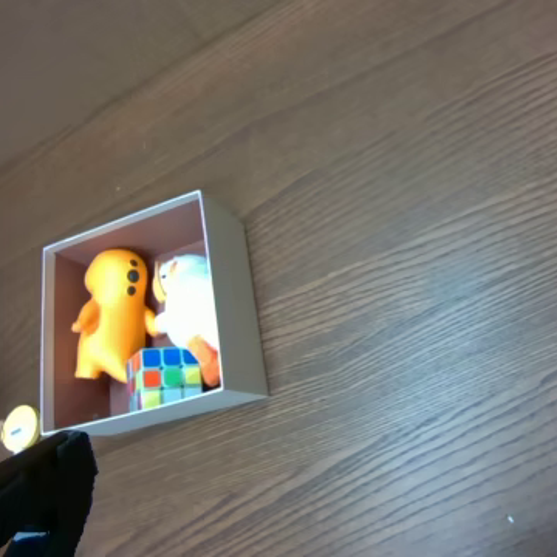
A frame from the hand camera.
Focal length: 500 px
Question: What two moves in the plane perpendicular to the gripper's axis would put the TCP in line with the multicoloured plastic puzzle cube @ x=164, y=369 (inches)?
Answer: 5.9in to the left and 8.0in down

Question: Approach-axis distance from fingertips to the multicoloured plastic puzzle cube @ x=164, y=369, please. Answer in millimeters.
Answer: 318mm

